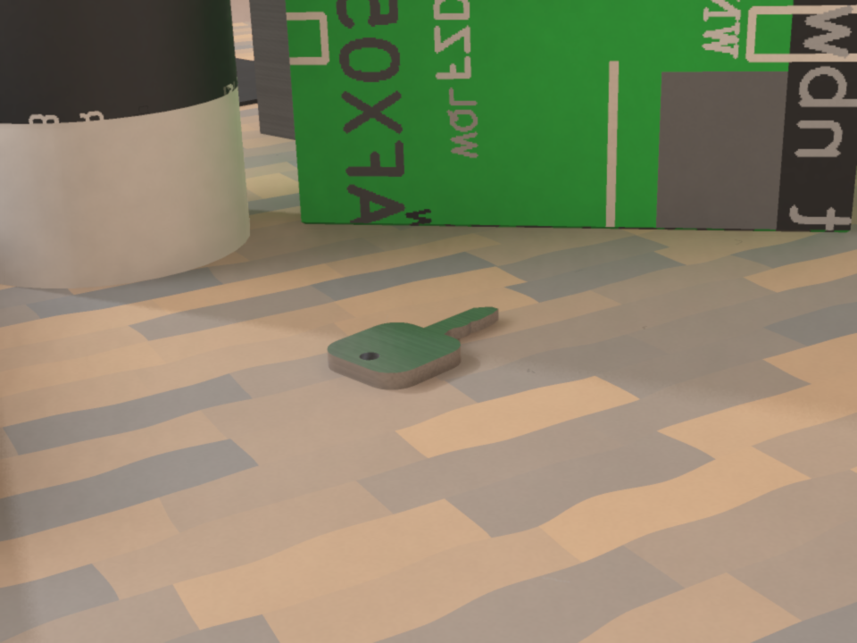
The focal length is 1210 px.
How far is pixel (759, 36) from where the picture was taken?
29.9 cm, roughly.
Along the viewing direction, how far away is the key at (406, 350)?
Around 24.0 cm.
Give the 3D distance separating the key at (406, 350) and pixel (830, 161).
It comes to 13.4 cm.
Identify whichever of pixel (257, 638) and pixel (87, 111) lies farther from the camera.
Pixel (87, 111), I'd say.
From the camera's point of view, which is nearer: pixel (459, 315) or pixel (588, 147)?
Should be pixel (459, 315).
